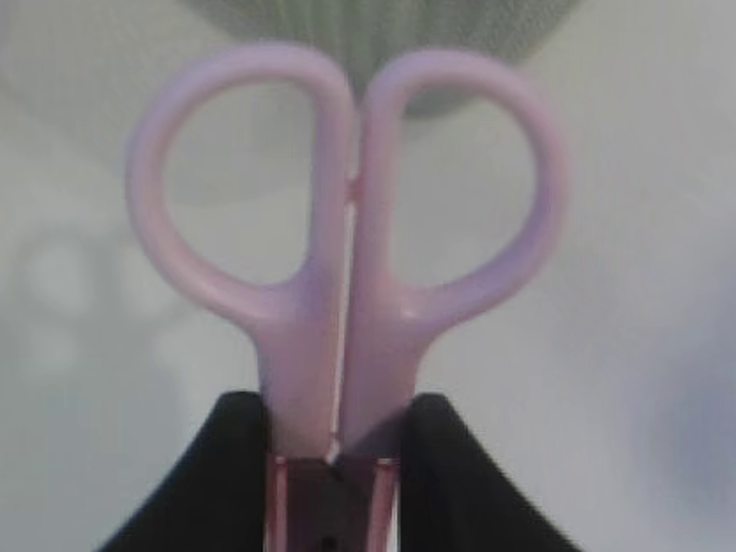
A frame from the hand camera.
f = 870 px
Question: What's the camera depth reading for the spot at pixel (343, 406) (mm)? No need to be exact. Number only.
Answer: 111

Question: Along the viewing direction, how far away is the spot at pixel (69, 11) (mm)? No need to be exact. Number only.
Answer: 311

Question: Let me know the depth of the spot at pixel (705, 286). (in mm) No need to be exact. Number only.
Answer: 293

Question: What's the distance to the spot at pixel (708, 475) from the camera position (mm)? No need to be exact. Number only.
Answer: 273

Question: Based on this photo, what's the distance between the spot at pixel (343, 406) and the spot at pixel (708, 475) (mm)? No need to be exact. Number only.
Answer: 197

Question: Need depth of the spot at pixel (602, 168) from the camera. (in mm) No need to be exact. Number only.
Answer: 305

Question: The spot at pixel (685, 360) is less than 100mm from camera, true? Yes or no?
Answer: no

